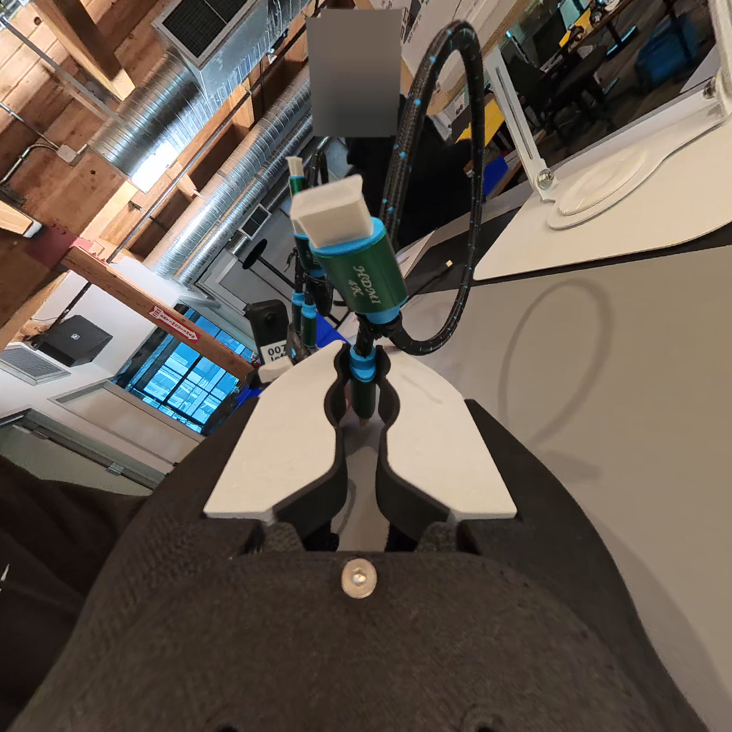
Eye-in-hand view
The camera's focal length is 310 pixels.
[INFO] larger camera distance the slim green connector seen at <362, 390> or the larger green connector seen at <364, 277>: slim green connector
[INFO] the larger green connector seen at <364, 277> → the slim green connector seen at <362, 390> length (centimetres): 5.5
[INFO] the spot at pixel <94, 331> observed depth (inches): 148.6
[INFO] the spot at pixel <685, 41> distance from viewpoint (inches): 91.8
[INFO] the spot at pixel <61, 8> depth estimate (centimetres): 161.7
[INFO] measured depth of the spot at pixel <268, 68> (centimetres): 344.3
